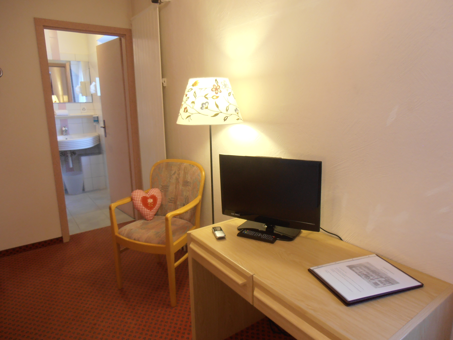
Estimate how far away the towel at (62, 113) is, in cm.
465.0
